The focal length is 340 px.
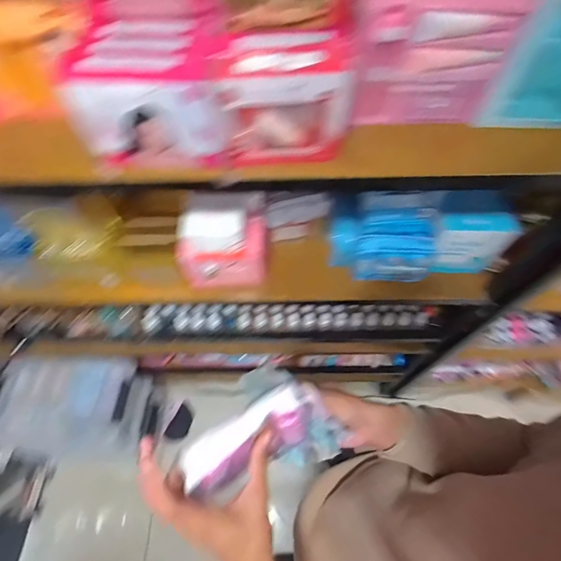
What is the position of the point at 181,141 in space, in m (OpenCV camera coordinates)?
(-0.109, -0.154, 0.379)

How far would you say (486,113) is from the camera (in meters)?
0.68

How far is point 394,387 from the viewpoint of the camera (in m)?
1.41

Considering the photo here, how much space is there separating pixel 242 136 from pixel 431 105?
24.8cm

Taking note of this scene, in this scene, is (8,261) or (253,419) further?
(8,261)

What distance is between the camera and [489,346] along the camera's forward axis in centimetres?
95.0

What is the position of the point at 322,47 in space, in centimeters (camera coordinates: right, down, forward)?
(3.9, -21.9, 32.4)

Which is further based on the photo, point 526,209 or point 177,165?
point 526,209

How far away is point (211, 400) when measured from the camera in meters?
1.44

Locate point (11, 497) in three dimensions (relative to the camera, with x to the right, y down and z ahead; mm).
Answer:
(-957, 771, 1221)

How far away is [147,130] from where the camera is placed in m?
0.37

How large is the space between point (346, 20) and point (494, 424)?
1.618 ft

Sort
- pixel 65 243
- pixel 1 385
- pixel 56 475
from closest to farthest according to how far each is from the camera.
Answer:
pixel 65 243
pixel 1 385
pixel 56 475

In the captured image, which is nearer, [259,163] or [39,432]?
[259,163]

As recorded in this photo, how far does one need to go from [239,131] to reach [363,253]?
36.5 cm

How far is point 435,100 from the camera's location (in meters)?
0.43

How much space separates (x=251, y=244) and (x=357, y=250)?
20.1cm

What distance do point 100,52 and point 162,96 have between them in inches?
2.73

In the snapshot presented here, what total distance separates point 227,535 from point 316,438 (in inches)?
6.00

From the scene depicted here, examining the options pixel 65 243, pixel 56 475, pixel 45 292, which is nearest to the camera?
pixel 65 243

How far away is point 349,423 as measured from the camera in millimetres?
416

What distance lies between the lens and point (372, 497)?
0.45m

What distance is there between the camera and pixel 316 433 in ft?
1.41
